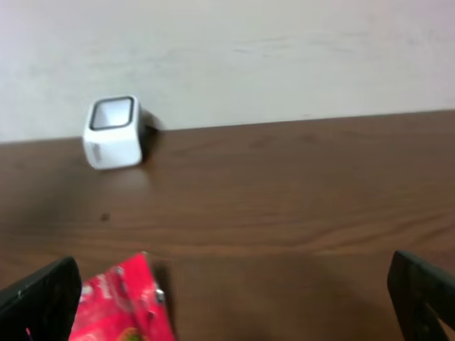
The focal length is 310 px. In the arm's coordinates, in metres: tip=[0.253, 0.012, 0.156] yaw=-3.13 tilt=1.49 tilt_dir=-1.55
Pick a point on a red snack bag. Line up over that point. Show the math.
Red snack bag: at (120, 315)
Spot straight below the gripper: below the picture
Error right in the picture ~ -0.096 m
Error up in the picture ~ 0.081 m
Picture right, in the arm's axes = (cos(yaw), sin(yaw)) = (cos(-3.13), sin(-3.13)) = (-1.000, -0.012)
Picture up, in the arm's axes = (-sin(yaw), cos(yaw)) = (0.012, -1.000)
Move = error right * picture right + error up * picture up = -0.096 * (-1.000, -0.012) + 0.081 * (0.012, -1.000) = (0.097, -0.080) m
New position = tip + move = (0.253, 0.012) + (0.097, -0.080) = (0.350, -0.068) m
Distance to move = sqrt(0.097**2 + (-0.080)**2) = 0.126 m
Lined up before the move (within 0.02 m)? 0.126 >= 0.02, so no
